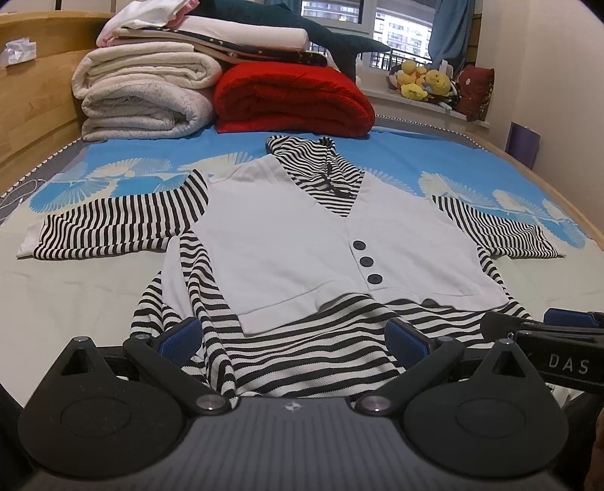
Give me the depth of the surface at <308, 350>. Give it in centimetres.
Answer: ~26.6cm.
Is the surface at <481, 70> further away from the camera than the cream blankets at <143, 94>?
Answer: Yep.
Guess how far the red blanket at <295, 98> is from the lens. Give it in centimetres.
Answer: ~82.7cm.
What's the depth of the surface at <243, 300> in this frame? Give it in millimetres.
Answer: ~327mm.
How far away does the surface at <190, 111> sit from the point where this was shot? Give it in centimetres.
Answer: ~78.2cm.
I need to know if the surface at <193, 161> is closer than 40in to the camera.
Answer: Yep.
